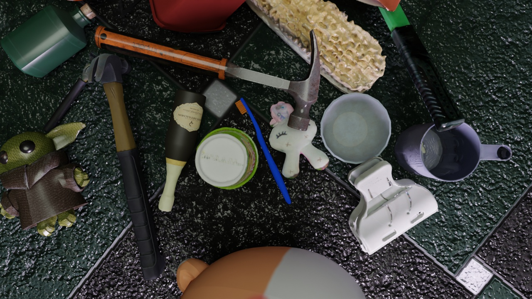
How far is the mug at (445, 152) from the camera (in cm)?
55.7
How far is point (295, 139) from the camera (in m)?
0.567
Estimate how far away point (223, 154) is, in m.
0.501
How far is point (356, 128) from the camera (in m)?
0.567
